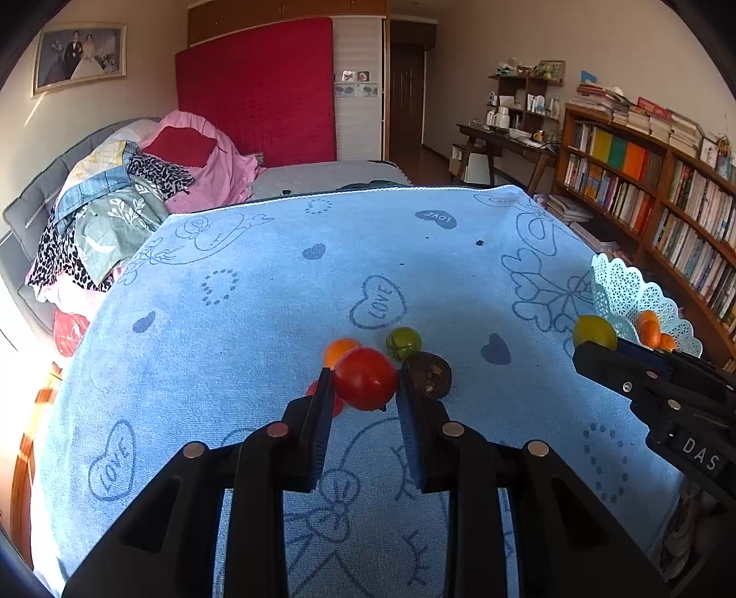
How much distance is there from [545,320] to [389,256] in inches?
8.06

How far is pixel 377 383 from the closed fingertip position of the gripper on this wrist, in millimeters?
23

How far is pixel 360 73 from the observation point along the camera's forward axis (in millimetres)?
2435

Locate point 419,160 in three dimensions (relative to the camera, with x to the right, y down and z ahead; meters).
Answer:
(0.787, -2.081, 3.711)

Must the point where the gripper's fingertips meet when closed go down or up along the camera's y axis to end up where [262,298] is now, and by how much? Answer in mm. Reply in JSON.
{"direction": "up", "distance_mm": 40}

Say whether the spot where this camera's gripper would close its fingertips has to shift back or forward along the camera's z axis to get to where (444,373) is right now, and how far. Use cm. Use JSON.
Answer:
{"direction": "forward", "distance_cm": 7.0}

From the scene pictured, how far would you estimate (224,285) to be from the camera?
306 millimetres

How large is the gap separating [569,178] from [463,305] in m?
1.791

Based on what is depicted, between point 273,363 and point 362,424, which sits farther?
point 273,363

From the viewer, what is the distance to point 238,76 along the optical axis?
2.012 metres

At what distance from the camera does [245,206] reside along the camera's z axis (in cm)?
49.2

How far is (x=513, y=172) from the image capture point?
2222 millimetres

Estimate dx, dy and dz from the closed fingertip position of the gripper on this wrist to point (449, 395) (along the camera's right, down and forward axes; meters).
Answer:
(0.067, 0.038, 0.079)

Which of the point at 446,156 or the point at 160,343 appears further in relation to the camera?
the point at 446,156

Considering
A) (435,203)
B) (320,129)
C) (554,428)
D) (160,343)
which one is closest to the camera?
(554,428)

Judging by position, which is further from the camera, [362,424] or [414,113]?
[414,113]

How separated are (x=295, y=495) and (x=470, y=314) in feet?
0.756

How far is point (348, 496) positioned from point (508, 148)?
2.091 meters

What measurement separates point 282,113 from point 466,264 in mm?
2923

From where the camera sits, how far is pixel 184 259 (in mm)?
346

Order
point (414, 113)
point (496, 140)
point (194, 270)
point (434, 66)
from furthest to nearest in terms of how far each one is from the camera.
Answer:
point (414, 113) → point (434, 66) → point (496, 140) → point (194, 270)

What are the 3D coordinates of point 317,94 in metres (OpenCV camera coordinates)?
(-0.483, -2.116, 2.278)

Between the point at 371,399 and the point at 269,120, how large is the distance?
123.16 inches

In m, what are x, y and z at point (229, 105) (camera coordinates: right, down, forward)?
(-1.429, -2.089, 2.194)

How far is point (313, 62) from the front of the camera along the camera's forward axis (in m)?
2.043

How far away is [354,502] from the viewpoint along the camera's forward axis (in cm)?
15.0

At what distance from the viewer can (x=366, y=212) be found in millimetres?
460
